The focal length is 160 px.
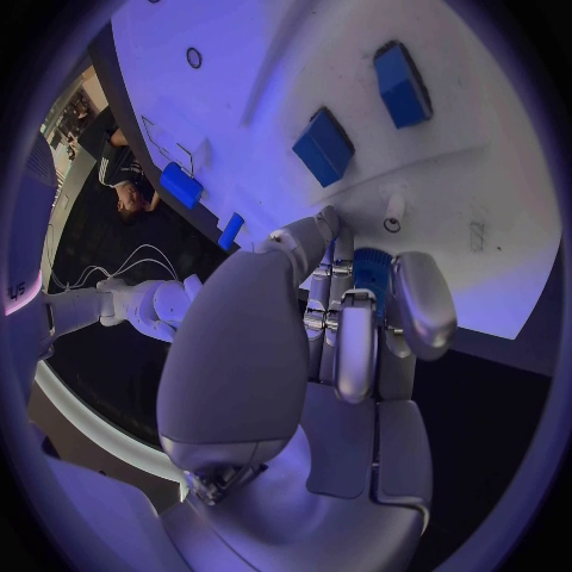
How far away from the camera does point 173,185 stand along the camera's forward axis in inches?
6.52

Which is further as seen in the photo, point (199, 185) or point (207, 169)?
point (199, 185)

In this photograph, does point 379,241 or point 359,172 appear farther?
point 379,241

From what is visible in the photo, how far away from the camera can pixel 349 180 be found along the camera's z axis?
0.077 m

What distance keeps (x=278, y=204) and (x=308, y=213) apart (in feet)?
0.101

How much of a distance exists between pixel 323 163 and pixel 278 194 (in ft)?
0.269

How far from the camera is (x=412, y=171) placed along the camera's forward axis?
0.056 metres

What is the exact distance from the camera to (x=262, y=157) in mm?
101

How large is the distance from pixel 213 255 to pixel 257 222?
102.5 cm

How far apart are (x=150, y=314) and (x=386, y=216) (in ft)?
1.423

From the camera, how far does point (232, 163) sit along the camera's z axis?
12.5 cm

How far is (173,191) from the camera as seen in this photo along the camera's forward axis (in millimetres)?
171

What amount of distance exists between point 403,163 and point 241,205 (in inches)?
5.95

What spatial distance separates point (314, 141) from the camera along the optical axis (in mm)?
52

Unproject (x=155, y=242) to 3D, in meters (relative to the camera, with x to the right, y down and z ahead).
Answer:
(-0.879, -0.234, 0.845)

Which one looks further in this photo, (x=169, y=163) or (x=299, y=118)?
(x=169, y=163)

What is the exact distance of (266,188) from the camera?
0.440ft

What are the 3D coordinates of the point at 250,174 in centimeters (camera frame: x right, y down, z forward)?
(-3.3, -7.9, 12.7)

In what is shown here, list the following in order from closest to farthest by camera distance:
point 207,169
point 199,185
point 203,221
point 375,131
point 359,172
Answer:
point 375,131 < point 359,172 < point 207,169 < point 199,185 < point 203,221

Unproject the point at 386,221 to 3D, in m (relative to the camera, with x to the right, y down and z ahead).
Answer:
(0.052, -0.028, 0.073)

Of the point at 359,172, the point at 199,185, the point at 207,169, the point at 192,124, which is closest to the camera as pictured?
the point at 359,172

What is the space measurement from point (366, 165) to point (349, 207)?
0.131 ft

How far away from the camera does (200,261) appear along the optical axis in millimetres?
1020
